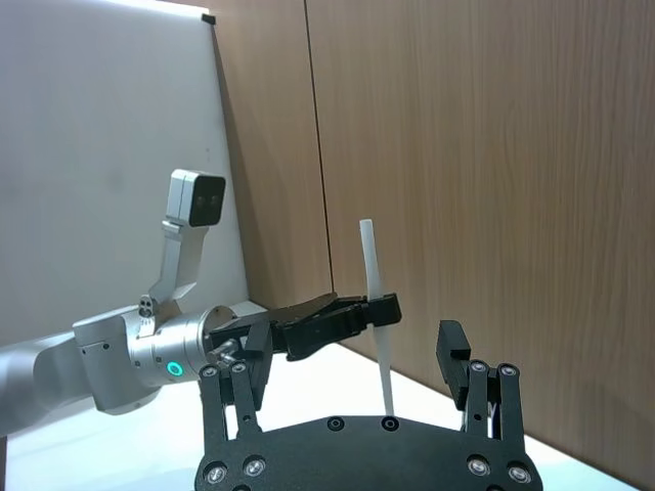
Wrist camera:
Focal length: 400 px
The depth of point x=316, y=263 exceeds that of point x=207, y=343 by 46.2 cm.
The distance between the lens and point x=555, y=373 is 44.0 cm.
Measured point to point, point x=207, y=343 and point x=316, y=263 are 46.9 cm apart.
Point x=409, y=278 appears at a camera distance of 58.4 cm.
